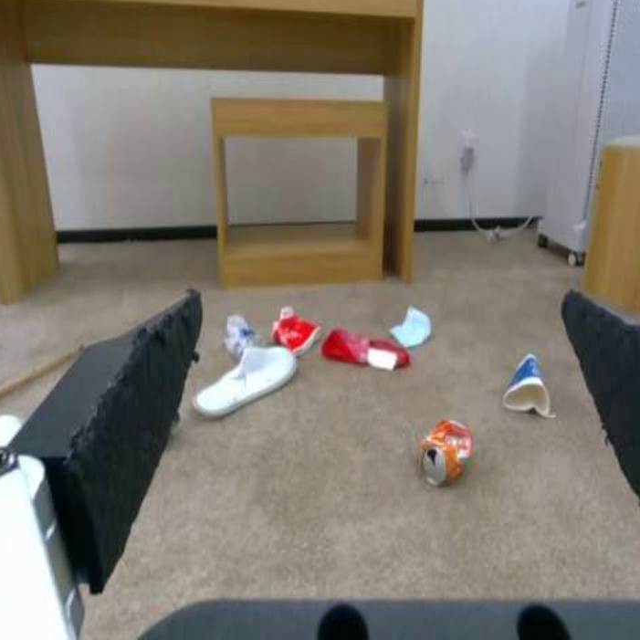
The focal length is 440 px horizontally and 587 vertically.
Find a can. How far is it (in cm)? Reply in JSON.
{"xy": [446, 449], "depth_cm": 75.8}
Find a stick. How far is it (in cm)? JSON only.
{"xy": [15, 385], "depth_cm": 96.5}
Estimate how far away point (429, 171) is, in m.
2.178
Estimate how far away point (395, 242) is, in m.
1.645
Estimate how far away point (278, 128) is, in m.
1.427
